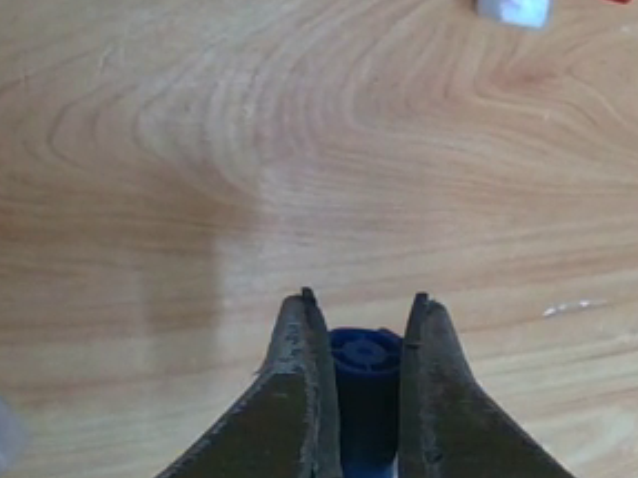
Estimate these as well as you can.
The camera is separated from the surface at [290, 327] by 5.0 inches.
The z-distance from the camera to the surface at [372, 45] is 7.0 inches.
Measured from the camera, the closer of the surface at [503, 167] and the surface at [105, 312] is the surface at [105, 312].
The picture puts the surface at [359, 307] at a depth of 7.7 inches.
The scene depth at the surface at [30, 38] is 6.1 inches.
